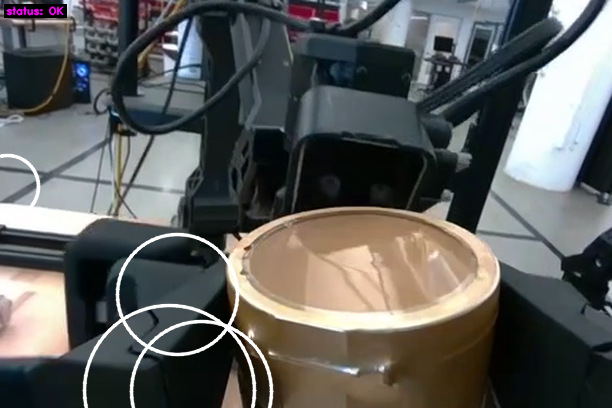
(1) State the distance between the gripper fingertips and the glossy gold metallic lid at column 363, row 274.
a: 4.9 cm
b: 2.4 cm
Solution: b
